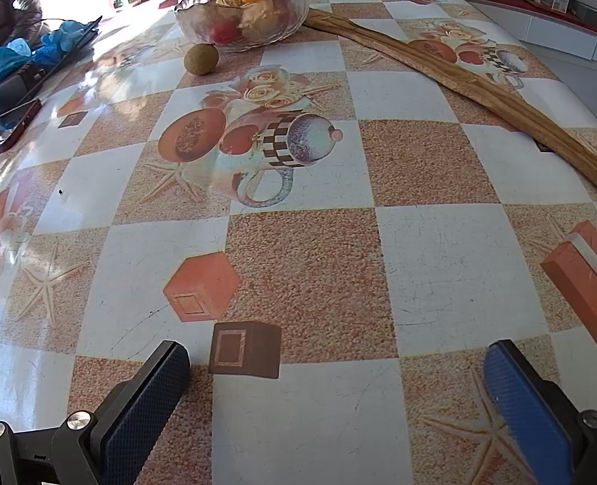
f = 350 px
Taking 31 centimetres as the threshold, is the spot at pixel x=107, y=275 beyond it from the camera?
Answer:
no
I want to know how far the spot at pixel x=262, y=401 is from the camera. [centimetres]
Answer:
approx. 10.5 centimetres
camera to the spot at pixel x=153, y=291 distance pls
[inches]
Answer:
approx. 5.2 inches
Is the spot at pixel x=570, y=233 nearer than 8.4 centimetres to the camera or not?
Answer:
no
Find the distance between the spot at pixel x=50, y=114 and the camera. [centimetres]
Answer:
approx. 25.0 centimetres
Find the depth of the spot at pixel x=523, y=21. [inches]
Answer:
approx. 51.4 inches
